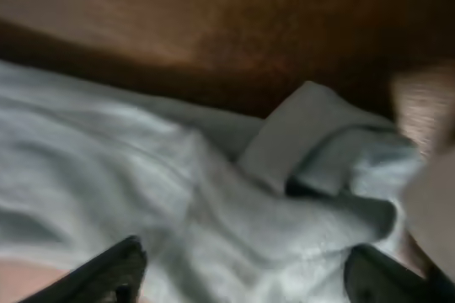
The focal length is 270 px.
What two moves in the plane at right angles to the fingers would put the TCP in line with the cloth located at x=98, y=172?
A. 67 millimeters right; 9 millimeters up
B. 67 millimeters left; 9 millimeters up
-> B.
How far is the cloth located at x=98, y=172 beyond where the jaws currently end, along the gripper axis?
A. 38 millimeters
B. 21 millimeters
-> A.
